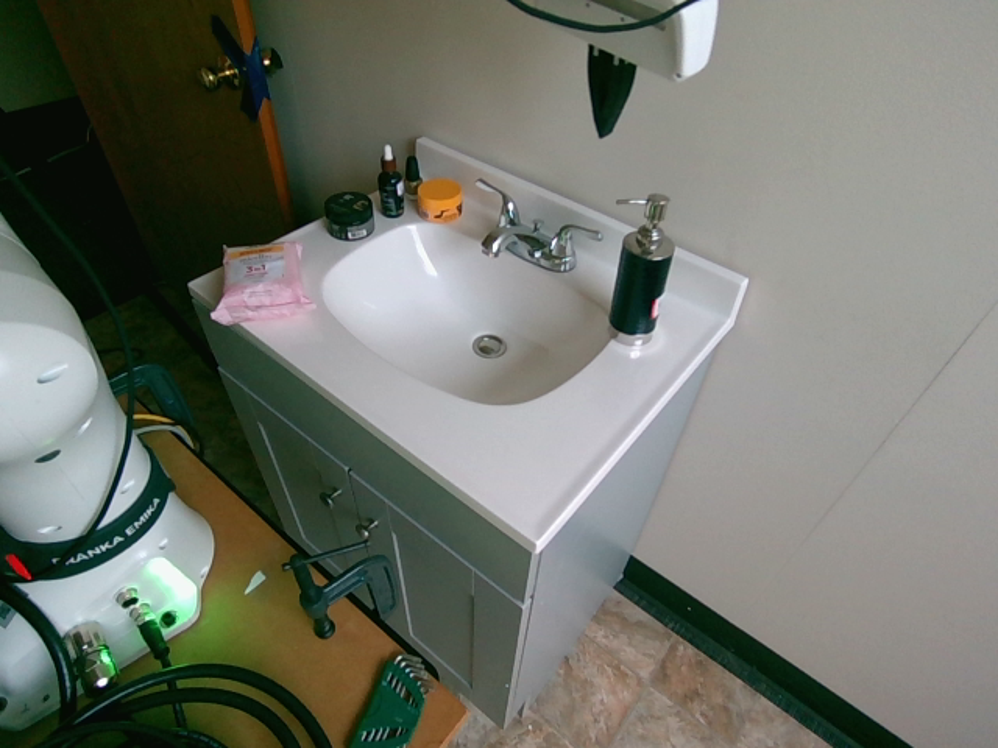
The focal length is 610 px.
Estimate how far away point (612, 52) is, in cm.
59.5
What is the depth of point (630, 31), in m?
0.557
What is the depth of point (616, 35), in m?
0.571
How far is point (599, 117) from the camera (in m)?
0.655
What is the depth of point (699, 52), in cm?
52.9
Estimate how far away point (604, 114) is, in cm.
64.7
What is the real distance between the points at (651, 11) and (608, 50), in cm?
6.9
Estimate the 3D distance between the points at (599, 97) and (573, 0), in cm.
9.3
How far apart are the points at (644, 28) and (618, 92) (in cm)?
8.1
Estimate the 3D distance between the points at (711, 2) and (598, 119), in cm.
16.9
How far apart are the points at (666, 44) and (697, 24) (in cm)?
3.2
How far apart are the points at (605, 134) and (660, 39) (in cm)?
13.5
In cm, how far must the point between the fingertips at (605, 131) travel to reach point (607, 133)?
1.1
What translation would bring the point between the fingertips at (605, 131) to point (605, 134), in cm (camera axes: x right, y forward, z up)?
-0.2, -1.0, -0.7
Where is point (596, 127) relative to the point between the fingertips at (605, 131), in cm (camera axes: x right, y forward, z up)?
-1.2, -0.9, 0.2
